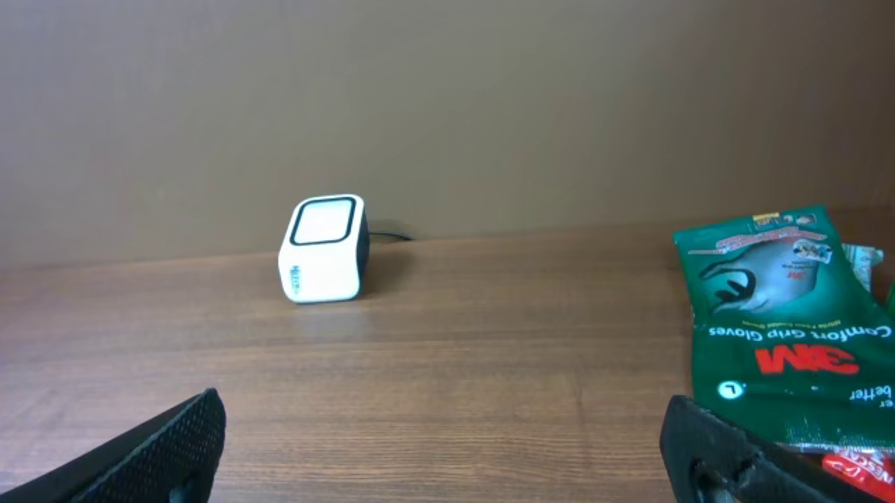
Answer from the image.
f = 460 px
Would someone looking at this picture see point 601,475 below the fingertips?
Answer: Yes.
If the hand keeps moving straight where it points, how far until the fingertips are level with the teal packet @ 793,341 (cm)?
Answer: The teal packet @ 793,341: 21.4 centimeters.
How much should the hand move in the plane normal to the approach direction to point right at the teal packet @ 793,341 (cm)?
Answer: The gripper should go 26.7 centimeters to the right and 13.6 centimeters down.
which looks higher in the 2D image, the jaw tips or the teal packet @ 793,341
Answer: In the 2D image, the teal packet @ 793,341 appears higher than the jaw tips.
